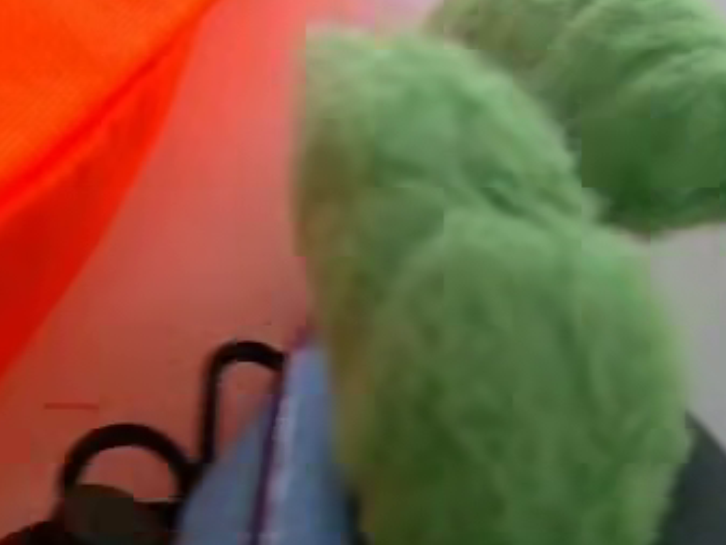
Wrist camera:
Q1. Depth to the spot at pixel <350, 87>, please. Report lengths in inches.
A1. Maybe 2.5 inches.

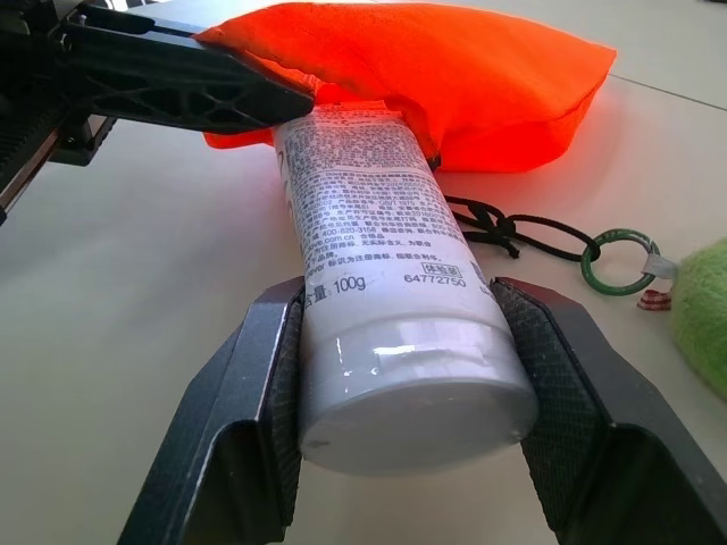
Q2. Depth to the spot at pixel <435, 206>, please. Report lengths in inches.
A2. Maybe 4.4 inches.

